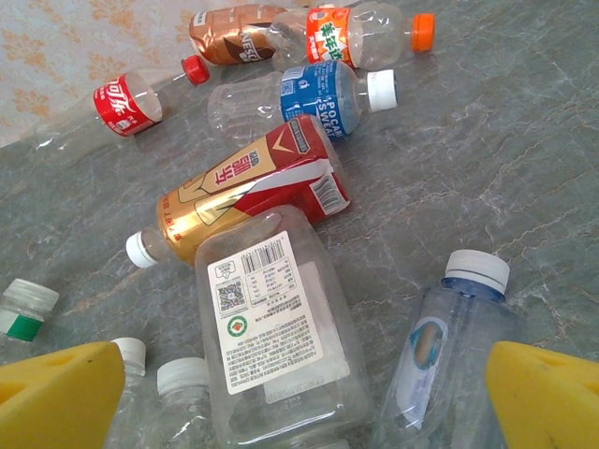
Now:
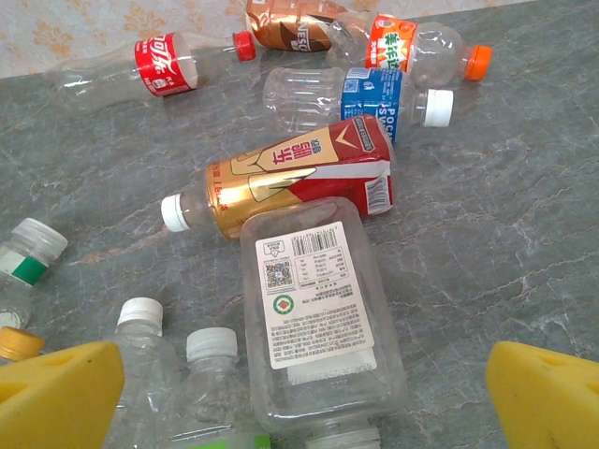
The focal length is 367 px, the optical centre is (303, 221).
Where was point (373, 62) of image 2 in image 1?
[316, 57]
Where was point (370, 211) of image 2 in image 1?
[326, 212]
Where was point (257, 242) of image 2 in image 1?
[209, 267]
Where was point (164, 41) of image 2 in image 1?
[118, 83]
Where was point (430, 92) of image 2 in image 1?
[370, 75]
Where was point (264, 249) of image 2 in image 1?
[216, 272]
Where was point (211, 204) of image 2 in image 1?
[165, 236]
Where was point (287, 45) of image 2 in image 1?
[237, 58]
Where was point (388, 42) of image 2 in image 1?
[325, 33]
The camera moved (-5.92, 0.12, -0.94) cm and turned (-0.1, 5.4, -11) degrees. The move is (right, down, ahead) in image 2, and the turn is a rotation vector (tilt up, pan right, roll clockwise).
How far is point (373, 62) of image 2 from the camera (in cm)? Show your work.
Match in image 1: (316, 57)
Lens distortion: small
Without the rotation = (316, 57) rotated by (0.1, -5.4, 11) degrees = (313, 59)
Disparity in x = 313 − 373 = -60 px
Pixels from centre = 313 − 303 = 10 px
Depth = (focal length × move right − pixels from centre × move ahead) / disparity = (367 × (-5.92) − 10 × (-0.94)) / (-60) = (-2172.64 − (-9.4)) / (-60) = -2163.24 / (-60) = 36.1 cm
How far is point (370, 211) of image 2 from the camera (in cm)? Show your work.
Match in image 1: (326, 212)
Lens distortion: small
Without the rotation = (326, 212) rotated by (0.1, -5.4, 11) degrees = (293, 213)
Disparity in x = 293 − 370 = -77 px
Pixels from centre = 293 − 303 = -10 px
Depth = (focal length × move right − pixels from centre × move ahead) / disparity = (367 × (-5.92) − (-10) × (-0.94)) / (-77) = (-2172.64 − 9.4) / (-77) = -2182.04 / (-77) = 28.3 cm
